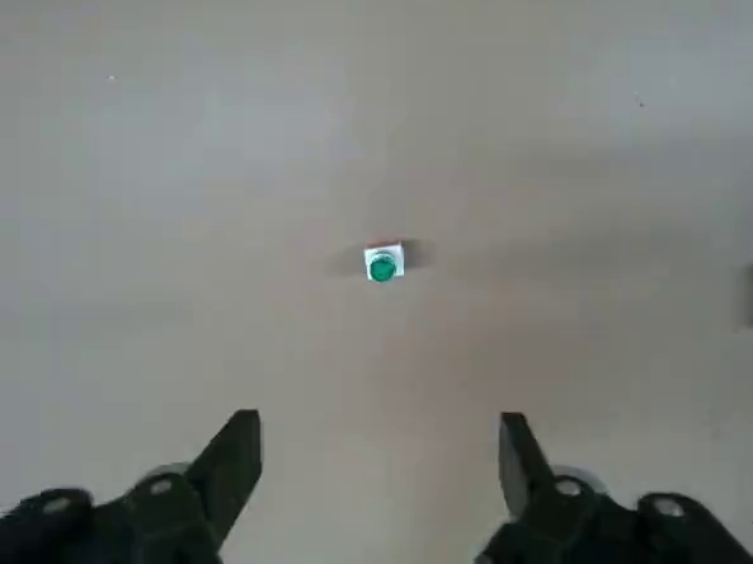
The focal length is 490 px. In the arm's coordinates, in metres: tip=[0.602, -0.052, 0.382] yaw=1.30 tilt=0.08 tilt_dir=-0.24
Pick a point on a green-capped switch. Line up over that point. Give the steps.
Green-capped switch: pixel (385, 262)
Spot straight below the gripper: (405, 239)
Gap right in the picture: about -0.019 m
Gap up in the picture: about -0.011 m
Picture right, in the arm's axes = (cos(yaw), sin(yaw)) = (cos(1.30), sin(1.30)) = (0.267, 0.964)
Picture up, in the arm's axes = (-sin(yaw), cos(yaw)) = (-0.964, 0.267)
Move = gap right * picture right + gap up * picture up = -0.019 * (0.267, 0.964) + (-0.011) * (-0.964, 0.267) = (0.006, -0.021) m
Goal = tip + move = (0.602, -0.052) + (0.006, -0.021) = (0.608, -0.073) m
Length of the move = sqrt(0.006^2 + (-0.021)^2) = 0.022 m
Lined up to begin with (within 0.02 m)? 0.022 >= 0.02, so no
